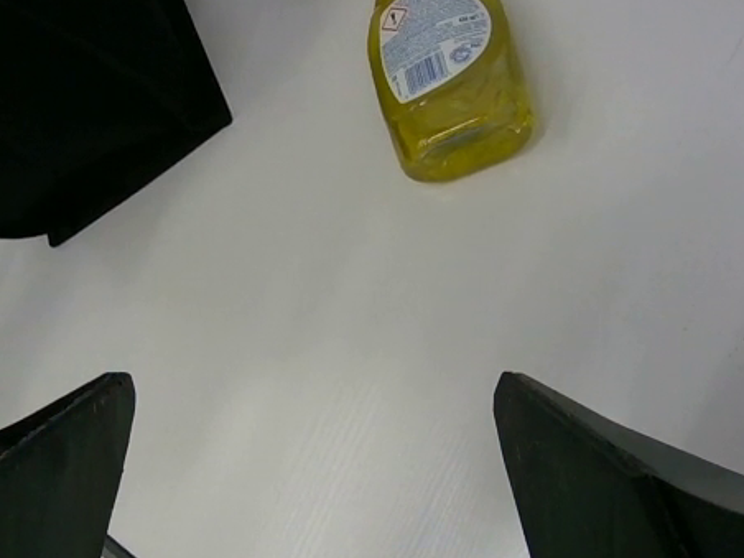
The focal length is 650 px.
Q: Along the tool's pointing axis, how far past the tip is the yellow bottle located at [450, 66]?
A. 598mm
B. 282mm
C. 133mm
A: B
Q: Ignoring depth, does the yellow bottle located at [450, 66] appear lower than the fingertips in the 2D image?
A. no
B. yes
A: A
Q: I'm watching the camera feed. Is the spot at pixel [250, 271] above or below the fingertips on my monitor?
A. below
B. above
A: B
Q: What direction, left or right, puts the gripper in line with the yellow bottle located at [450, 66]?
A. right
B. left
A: A
